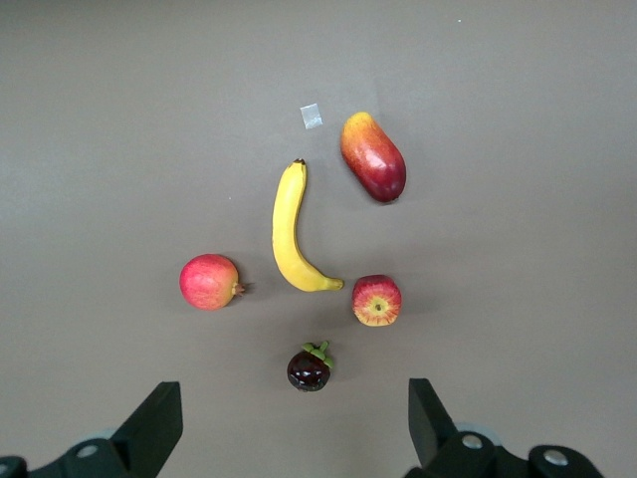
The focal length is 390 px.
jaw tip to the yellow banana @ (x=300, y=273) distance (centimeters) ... 36.9
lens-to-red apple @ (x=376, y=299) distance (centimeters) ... 50.4
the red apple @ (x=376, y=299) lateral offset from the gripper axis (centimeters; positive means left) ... -8.2
